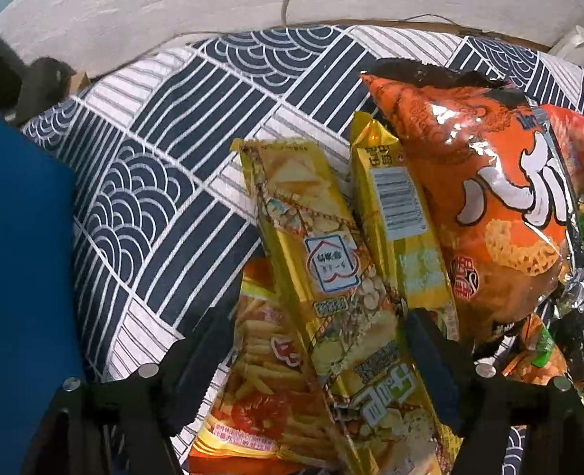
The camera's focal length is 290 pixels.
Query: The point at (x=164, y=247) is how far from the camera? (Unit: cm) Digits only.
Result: 13.7
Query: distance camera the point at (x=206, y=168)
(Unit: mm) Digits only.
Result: 146
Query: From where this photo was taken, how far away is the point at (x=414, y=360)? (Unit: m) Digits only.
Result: 0.090
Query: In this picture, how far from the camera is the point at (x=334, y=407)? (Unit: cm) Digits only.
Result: 8.6
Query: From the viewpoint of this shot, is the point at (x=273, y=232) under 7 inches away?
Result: Yep
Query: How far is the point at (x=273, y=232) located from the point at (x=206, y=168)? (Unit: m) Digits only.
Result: 0.061
